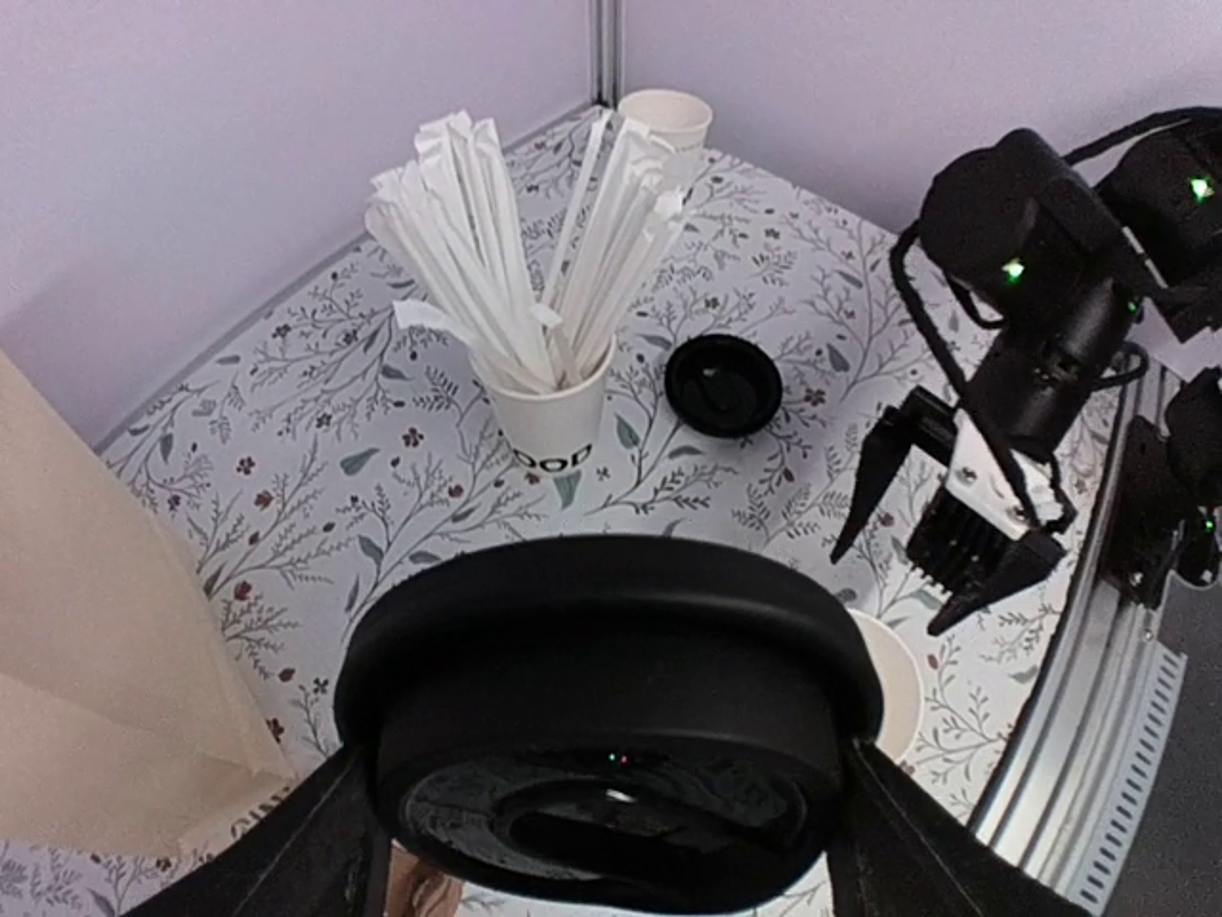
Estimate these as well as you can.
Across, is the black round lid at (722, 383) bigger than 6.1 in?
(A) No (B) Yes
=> A
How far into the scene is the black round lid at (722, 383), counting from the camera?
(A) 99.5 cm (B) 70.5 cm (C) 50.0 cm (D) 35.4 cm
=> C
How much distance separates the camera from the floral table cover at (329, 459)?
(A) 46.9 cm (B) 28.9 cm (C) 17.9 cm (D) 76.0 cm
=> A
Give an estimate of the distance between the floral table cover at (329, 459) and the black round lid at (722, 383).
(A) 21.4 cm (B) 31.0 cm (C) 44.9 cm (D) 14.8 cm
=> B
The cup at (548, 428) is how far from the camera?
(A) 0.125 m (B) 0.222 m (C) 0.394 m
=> C
